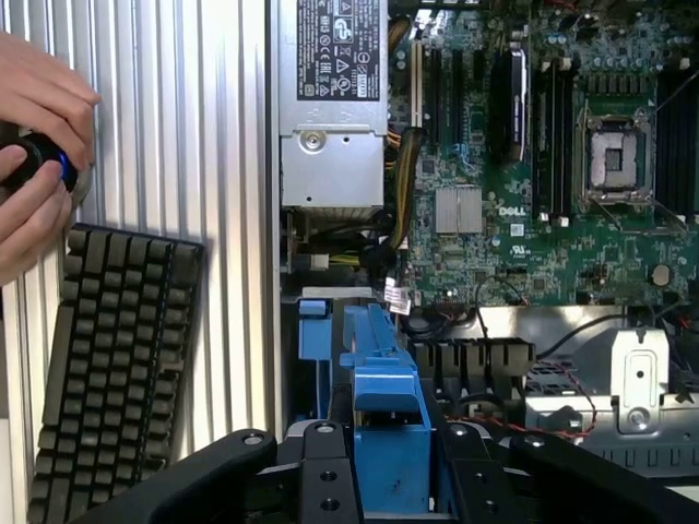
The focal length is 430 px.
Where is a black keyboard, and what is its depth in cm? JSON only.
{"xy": [104, 371], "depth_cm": 40.5}
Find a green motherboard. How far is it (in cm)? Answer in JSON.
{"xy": [547, 197], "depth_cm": 39.7}
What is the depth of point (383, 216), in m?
0.39
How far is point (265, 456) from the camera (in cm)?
9.8
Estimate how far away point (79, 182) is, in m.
0.41
